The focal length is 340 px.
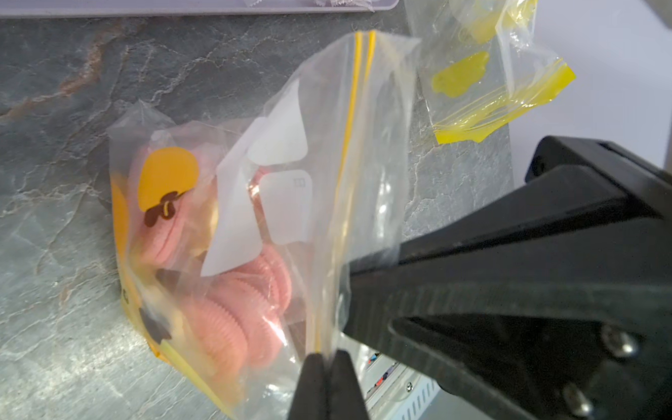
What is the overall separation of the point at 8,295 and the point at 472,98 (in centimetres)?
41.4

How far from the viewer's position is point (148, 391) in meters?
0.212

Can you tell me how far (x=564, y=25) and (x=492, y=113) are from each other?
308 millimetres

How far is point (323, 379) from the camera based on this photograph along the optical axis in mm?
85

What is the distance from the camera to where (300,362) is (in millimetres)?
94

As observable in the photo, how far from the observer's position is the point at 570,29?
534 mm

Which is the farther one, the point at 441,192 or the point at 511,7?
the point at 441,192

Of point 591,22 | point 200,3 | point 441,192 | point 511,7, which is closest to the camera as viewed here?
point 200,3

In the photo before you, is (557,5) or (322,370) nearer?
(322,370)

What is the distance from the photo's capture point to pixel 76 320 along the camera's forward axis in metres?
0.182

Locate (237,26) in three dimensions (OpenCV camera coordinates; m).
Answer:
(-0.071, -0.124, 0.232)

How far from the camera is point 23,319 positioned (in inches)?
6.55

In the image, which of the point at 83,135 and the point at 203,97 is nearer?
the point at 83,135

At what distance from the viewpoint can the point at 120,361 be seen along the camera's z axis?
0.200 metres

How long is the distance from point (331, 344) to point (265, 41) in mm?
228

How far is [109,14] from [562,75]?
403mm

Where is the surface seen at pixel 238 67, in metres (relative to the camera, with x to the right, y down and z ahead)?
(-0.070, -0.096, 0.235)

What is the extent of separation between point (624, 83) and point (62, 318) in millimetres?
710

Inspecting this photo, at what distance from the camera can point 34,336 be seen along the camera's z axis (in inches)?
6.71

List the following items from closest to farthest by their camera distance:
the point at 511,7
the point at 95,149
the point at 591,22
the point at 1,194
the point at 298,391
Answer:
the point at 298,391, the point at 1,194, the point at 95,149, the point at 511,7, the point at 591,22

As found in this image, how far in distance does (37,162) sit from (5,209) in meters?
0.025

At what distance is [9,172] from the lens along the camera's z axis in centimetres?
15.6

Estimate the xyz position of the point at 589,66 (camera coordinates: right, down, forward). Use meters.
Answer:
(0.393, -0.211, 0.538)
